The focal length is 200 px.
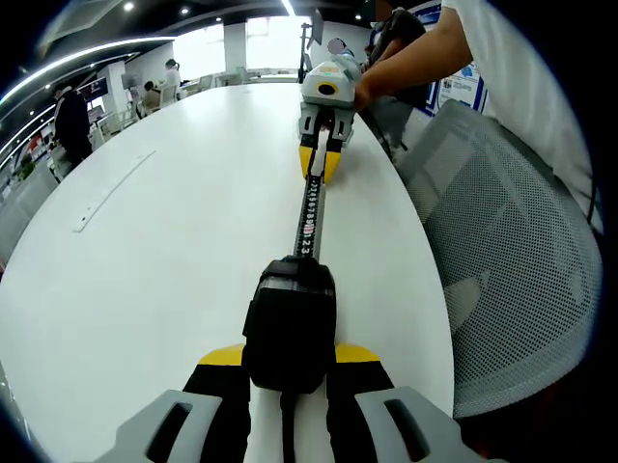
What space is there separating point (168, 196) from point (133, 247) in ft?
0.350

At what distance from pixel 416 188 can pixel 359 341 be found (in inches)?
11.92

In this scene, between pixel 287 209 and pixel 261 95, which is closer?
pixel 287 209

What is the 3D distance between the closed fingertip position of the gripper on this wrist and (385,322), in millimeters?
99

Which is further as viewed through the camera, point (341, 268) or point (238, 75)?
point (238, 75)

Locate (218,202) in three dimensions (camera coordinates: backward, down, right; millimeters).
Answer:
(-269, -61, -112)

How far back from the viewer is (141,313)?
0.159m

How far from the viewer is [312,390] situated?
0.096 metres

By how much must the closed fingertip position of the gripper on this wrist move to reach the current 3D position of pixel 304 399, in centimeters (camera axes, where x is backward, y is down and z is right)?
(-1.4, 6.4, 0.1)

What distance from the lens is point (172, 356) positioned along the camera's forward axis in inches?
5.47

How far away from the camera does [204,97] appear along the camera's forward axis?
920 millimetres

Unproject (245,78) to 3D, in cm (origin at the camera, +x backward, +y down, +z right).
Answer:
(-335.2, -373.7, -118.5)

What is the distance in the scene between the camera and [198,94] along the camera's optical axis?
111.3cm

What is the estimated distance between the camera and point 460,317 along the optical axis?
0.566 feet

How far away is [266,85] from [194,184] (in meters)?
1.426

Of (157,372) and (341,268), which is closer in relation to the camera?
(157,372)

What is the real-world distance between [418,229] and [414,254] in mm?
52

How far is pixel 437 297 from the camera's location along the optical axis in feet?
0.622

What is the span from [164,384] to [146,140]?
71.1 cm

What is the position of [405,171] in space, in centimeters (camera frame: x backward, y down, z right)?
(-36.4, -15.4, 22.0)

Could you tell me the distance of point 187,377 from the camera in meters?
0.130

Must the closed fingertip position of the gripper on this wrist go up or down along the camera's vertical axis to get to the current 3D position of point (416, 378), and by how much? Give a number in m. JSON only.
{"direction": "down", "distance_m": 0.065}

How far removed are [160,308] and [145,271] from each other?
0.057 meters

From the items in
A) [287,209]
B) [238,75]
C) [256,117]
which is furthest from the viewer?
[238,75]

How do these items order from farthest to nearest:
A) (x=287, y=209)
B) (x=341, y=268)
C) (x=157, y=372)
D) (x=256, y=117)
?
(x=256, y=117), (x=287, y=209), (x=341, y=268), (x=157, y=372)

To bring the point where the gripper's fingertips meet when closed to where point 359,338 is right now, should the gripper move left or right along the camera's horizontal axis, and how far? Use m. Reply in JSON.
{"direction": "right", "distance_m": 0.051}

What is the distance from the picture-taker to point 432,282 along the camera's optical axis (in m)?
0.203
